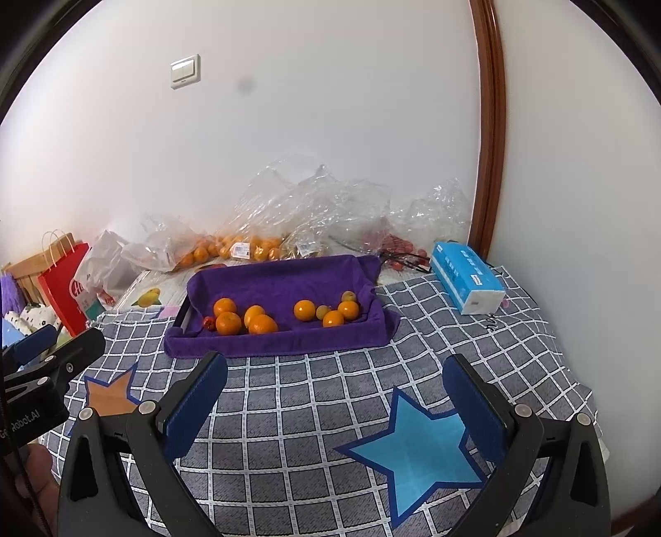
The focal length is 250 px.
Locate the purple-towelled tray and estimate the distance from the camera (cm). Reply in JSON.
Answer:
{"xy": [285, 345], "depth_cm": 34.1}

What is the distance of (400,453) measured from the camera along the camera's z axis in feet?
0.722

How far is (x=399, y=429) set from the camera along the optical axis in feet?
0.801

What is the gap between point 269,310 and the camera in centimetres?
42.4

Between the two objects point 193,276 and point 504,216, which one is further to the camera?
point 504,216

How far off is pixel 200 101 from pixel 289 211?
0.385m

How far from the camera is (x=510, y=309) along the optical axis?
16.16 inches

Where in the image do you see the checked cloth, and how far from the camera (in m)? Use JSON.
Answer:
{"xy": [314, 397], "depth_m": 0.287}

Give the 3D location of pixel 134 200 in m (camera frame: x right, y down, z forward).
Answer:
(-0.602, -0.243, 0.555)

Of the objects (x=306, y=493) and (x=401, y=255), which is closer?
(x=306, y=493)

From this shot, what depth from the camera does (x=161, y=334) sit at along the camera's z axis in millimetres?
368

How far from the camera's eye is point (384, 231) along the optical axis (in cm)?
52.2

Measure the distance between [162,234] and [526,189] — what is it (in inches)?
33.08

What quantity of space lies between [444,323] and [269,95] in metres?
0.611

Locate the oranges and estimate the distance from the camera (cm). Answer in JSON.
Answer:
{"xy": [265, 320], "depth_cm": 34.9}

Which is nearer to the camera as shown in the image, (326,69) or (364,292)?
(364,292)

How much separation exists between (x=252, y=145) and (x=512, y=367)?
691 millimetres

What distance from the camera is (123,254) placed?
36.2 centimetres

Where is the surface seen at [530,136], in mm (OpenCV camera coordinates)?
(458, -340, 390)

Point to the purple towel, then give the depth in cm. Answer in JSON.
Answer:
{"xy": [285, 281], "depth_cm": 49.9}

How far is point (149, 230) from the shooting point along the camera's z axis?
43.7 cm
